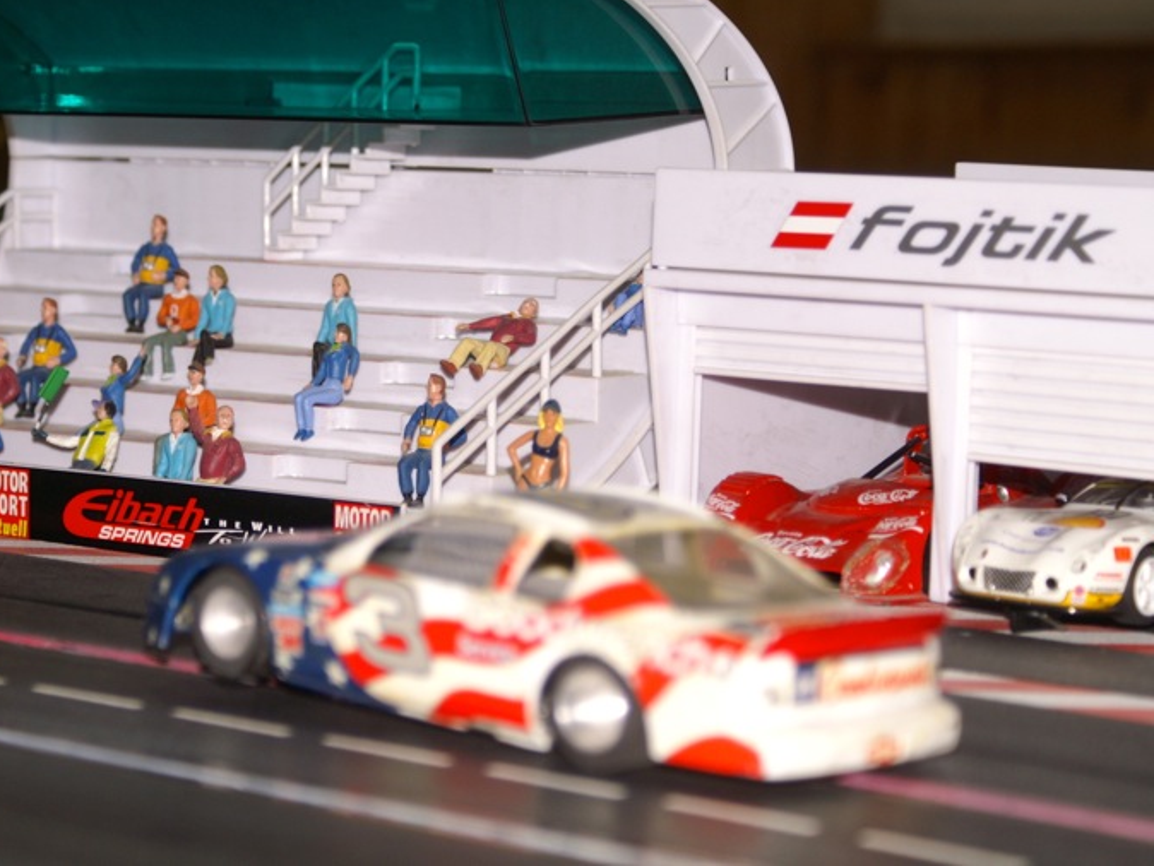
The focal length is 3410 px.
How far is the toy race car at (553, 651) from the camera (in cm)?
83.0
